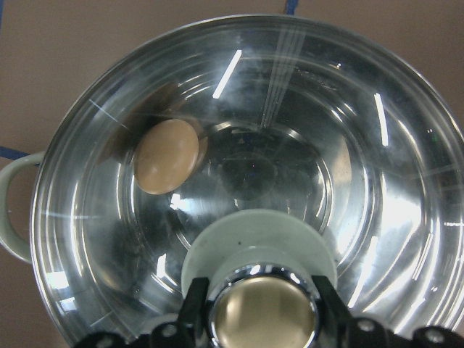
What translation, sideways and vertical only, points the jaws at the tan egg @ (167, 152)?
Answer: 5.9 cm to the left / 6.7 cm up
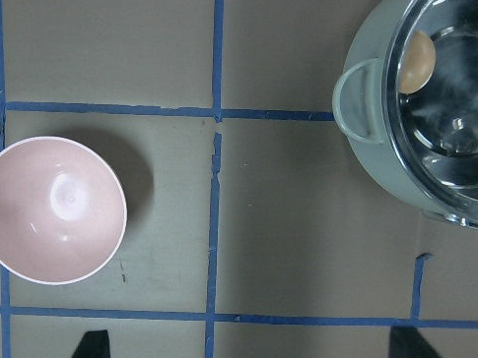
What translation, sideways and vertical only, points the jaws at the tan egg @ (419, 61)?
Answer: 18.1 cm to the right / 13.6 cm up
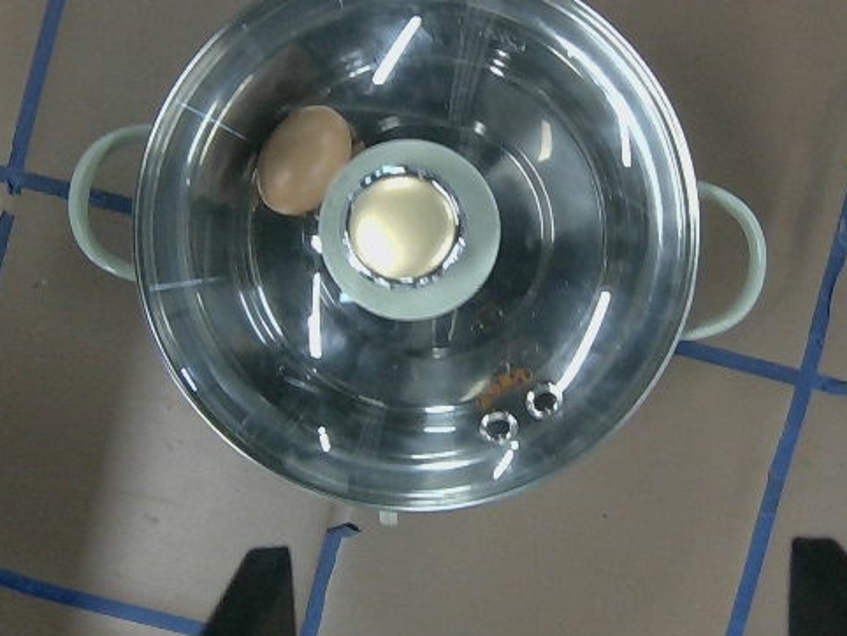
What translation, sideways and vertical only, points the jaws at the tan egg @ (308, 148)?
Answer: 9.6 cm to the left / 9.5 cm up
